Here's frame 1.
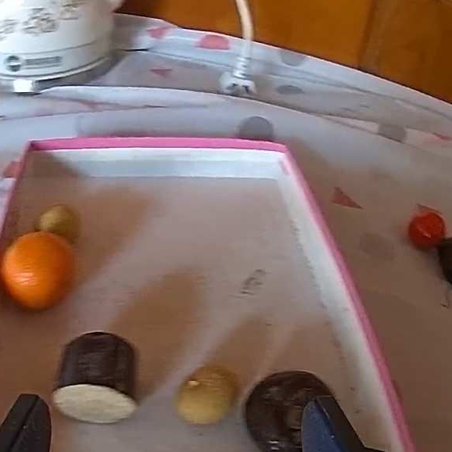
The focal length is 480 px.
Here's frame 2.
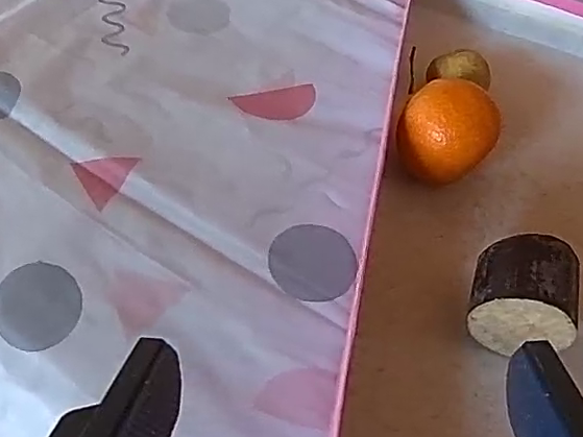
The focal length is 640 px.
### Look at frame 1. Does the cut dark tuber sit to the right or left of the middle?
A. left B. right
A.

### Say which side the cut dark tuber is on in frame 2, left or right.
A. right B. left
A.

